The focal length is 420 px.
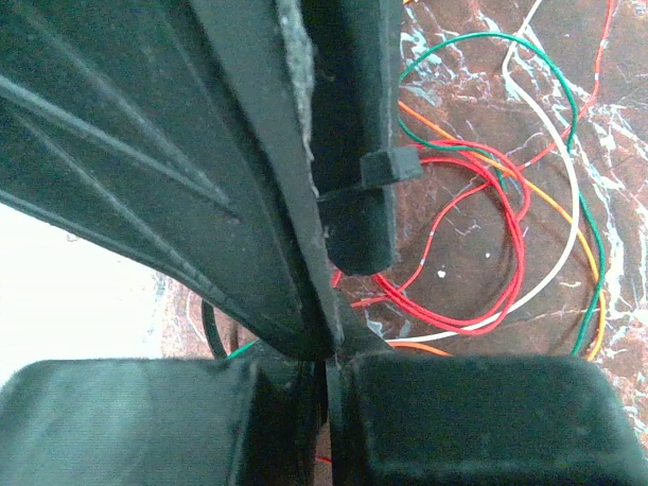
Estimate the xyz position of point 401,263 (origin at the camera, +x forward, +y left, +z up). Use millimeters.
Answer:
(178, -33, -9)

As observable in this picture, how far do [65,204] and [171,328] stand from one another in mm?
101

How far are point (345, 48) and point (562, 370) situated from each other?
0.055m

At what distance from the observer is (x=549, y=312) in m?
0.186

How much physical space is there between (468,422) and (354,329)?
0.068 meters

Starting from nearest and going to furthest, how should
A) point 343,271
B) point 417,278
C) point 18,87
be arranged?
point 18,87, point 343,271, point 417,278

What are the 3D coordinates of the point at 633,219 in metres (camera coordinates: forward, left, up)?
(0.204, -0.155, 0.012)

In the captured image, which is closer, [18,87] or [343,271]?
[18,87]

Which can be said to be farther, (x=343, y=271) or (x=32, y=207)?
(x=343, y=271)

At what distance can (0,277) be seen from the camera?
150mm

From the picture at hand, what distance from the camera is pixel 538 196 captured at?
197mm

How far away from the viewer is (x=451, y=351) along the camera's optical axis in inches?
6.88

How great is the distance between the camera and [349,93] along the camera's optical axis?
7.1cm

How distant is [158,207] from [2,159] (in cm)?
2.3

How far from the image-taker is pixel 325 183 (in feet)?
0.278

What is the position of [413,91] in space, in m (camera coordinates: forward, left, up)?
(0.197, -0.042, 0.072)

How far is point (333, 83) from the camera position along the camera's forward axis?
7.1 centimetres

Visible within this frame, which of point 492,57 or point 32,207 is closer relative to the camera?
point 32,207

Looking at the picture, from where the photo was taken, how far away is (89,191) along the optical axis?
6.7 centimetres

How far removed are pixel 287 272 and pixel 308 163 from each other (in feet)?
0.052

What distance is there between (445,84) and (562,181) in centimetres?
7.4

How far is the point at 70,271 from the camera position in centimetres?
15.5

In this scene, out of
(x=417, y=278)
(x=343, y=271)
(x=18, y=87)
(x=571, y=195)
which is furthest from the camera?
(x=571, y=195)
